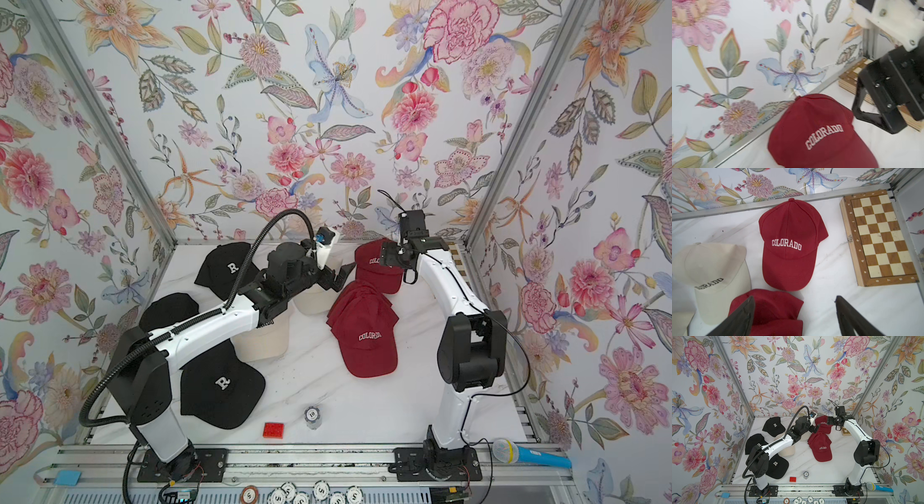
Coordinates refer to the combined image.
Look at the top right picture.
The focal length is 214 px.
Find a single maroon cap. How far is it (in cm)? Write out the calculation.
Location: (820, 140)
Opposite edges: (783, 167), (855, 130)
Apparent size = sqrt((855 - 783)**2 + (167 - 130)**2) = 81 px
True size ~ 16.0 cm
Depth = focal length * true size / apparent size = 214 * 16.0 / 81 = 42.3 cm
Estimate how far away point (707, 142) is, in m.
0.475
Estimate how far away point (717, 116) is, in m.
0.473
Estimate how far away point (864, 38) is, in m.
0.732
